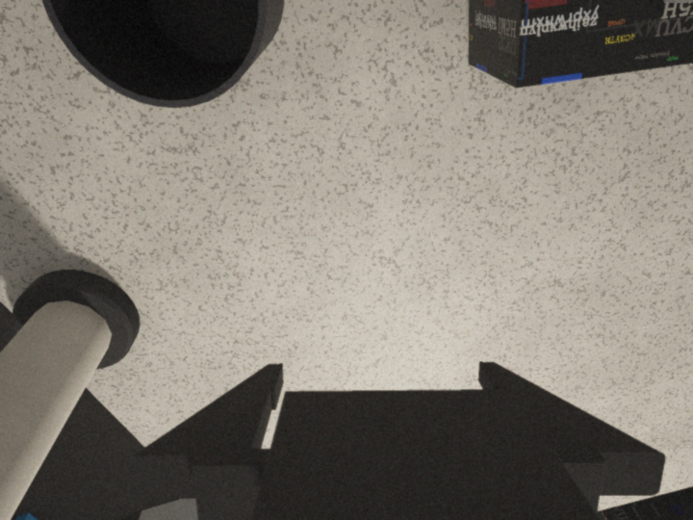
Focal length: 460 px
> distance camera the surface at (98, 492)
In m, please. Reply in plain English.
It's roughly 1.667 m from the lens.
> Is the surface at (69, 201) further back in the scene than the surface at (668, 258)?
no
> What's the z-distance of the surface at (15, 20) from the camera? In m, please. Reply in plain English.
Roughly 0.269 m.
> Please give distance of the surface at (15, 20) from the surface at (98, 492). In m, please. Reply in plain English.
It's about 1.853 m.
> Report the depth value at the surface at (109, 268). In m, please. Reply in plain English.
Maybe 0.358 m.
> What's the camera depth reading for the surface at (31, 118)? In m, please. Reply in plain English.
I'd say 0.298 m.
